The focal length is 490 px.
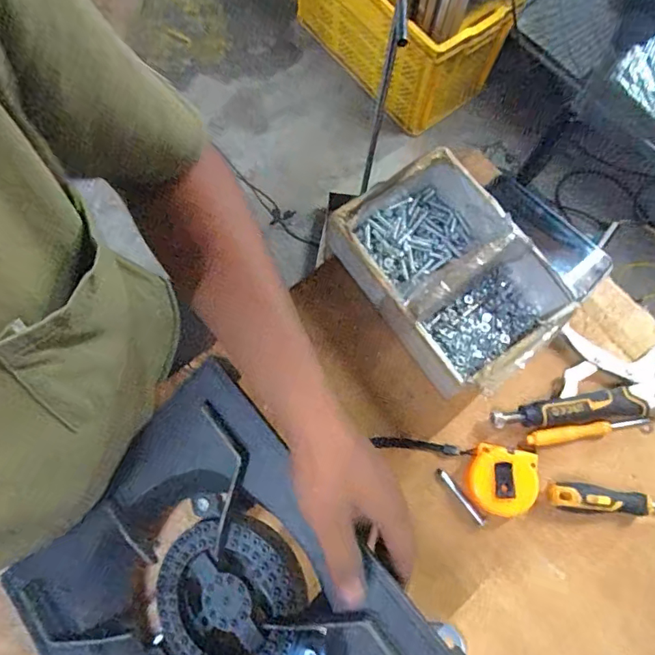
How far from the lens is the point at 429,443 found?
50.3 centimetres

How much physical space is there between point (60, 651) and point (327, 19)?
1.677 metres

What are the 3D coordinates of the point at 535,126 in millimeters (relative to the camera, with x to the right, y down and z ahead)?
(653, -630, 1524)

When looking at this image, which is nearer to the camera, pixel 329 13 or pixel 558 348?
pixel 558 348

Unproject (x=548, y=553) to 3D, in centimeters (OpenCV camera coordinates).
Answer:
(21.7, 22.1, 47.6)

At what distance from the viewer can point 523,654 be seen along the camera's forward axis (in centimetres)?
44.9

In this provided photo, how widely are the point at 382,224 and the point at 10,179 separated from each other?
387 mm

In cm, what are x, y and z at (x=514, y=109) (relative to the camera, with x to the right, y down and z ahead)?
(57.5, -67.4, 149.7)

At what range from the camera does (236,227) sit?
0.339m

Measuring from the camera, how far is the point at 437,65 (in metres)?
1.293

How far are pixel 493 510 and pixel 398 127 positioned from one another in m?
1.360

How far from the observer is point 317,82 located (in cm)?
161.2

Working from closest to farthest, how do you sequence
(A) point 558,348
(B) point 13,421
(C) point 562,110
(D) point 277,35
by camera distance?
1. (B) point 13,421
2. (A) point 558,348
3. (C) point 562,110
4. (D) point 277,35

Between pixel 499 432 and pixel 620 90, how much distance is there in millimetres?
1317

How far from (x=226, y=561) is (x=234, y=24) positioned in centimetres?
172.4

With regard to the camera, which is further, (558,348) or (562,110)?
(562,110)

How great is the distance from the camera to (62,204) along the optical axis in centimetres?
23.9

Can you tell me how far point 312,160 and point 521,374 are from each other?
1.265 meters

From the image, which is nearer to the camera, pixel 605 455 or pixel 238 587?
pixel 238 587

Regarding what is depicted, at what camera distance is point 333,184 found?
1.569m

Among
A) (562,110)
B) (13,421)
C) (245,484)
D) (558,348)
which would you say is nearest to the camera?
(13,421)

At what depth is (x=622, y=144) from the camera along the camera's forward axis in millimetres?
1415

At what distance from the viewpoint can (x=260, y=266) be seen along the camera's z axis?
0.350m
